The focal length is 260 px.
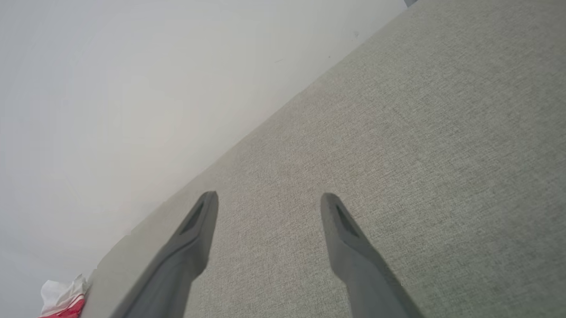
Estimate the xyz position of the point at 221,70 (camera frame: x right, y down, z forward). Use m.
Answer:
(-0.128, -0.183, 0.535)

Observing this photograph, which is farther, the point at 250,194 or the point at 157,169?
the point at 157,169

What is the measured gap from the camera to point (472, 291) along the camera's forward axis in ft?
0.433

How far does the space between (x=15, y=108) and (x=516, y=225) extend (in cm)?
81.6

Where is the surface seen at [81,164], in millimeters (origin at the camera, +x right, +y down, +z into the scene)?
(-508, 14, 623)

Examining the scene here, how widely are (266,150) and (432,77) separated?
19.1 centimetres

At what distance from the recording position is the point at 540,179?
0.459ft

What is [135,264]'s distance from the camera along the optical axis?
1.351 ft

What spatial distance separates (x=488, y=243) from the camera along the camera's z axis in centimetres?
13.9

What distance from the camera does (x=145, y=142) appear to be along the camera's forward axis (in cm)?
61.1

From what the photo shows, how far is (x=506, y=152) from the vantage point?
0.157 meters

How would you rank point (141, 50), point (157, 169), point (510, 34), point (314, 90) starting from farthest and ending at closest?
point (157, 169) → point (141, 50) → point (314, 90) → point (510, 34)

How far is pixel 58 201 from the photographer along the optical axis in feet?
2.249

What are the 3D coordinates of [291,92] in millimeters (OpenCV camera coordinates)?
(18, -146, 576)

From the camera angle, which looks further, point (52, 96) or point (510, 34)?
point (52, 96)

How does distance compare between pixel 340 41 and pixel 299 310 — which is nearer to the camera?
pixel 299 310

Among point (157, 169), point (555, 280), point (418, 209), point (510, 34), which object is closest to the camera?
point (555, 280)

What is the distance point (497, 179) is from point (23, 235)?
44.53 inches

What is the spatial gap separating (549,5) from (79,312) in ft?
2.529

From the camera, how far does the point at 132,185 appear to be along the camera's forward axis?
2.232 feet

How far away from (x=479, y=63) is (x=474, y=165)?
0.317 ft

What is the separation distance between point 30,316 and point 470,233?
1.232 metres

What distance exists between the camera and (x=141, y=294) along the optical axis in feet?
0.210
